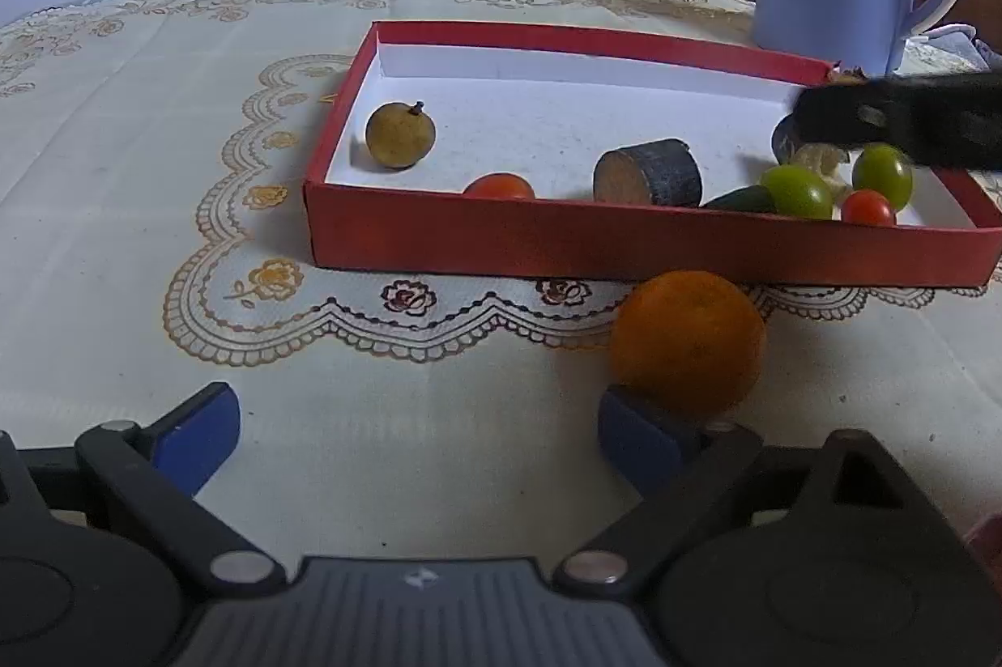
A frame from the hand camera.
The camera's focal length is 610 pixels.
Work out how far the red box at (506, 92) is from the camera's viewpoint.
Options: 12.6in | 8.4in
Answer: 12.6in
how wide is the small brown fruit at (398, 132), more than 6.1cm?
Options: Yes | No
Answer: No
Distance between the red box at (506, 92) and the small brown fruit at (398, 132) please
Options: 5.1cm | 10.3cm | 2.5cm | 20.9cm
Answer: 10.3cm
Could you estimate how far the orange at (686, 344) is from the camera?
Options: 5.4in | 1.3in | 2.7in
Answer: 5.4in
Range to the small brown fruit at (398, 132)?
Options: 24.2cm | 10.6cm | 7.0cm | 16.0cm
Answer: 24.2cm
